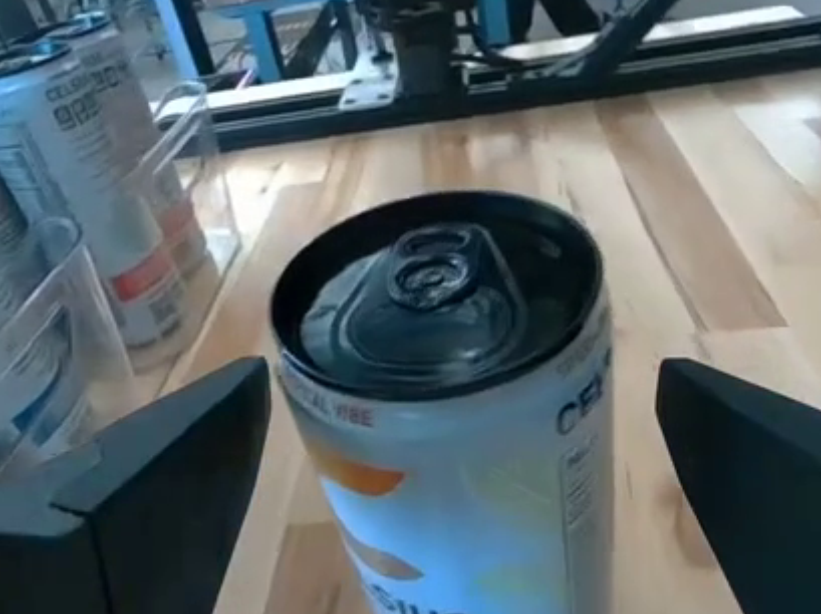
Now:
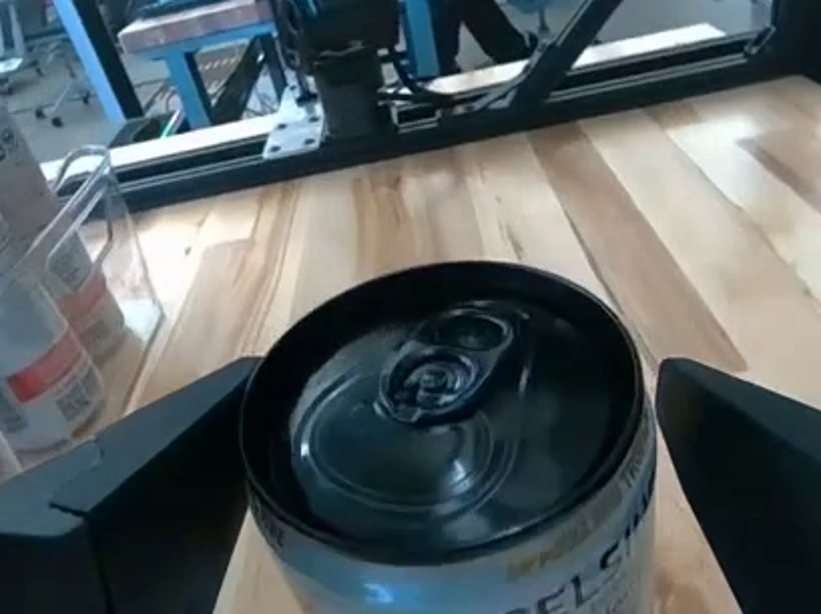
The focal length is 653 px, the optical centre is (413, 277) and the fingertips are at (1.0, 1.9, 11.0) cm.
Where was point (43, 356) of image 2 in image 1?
[141, 262]
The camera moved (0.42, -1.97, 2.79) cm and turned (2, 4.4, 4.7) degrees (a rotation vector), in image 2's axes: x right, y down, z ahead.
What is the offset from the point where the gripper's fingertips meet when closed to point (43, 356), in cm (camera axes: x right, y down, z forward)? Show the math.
Match in image 1: (141, 262)
Lens distortion: small
With the camera's turn undone = (141, 262) rotated by (-2, -4.4, -4.7) degrees = (81, 310)
Shift in y = 310 - 356 = -46 px
Pixels from centre = 310 - 277 = 33 px
Depth = (focal length × move down - pixels from centre × move ahead) / shift = (653 × (-1.97) - 33 × 2.79) / (-46) = (-1286.41 - 92.07) / (-46) = -1378.48 / (-46) = 30.0 cm
Right of the camera ≈ -17.2 cm
Down from the camera ≈ 3.7 cm
Offset = (right, down, depth) - fingertips = (-17.2, 3.7, 30.0) - (1.0, 1.9, 11.0) = (-18.2, 1.8, 19.0) cm
Is that point where the fingertips would close? no
